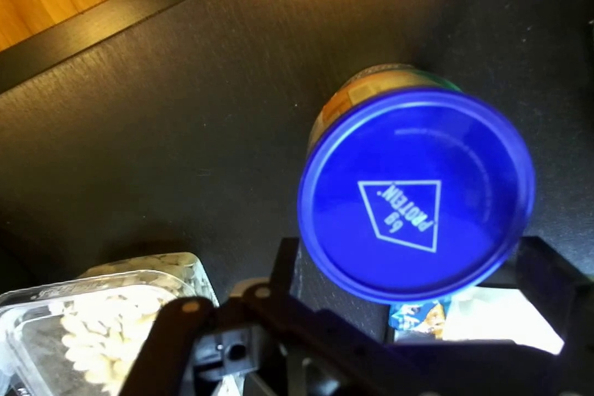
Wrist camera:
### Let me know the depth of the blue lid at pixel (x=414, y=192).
Around 15.2 cm

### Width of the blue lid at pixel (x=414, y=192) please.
Around 8.7 cm

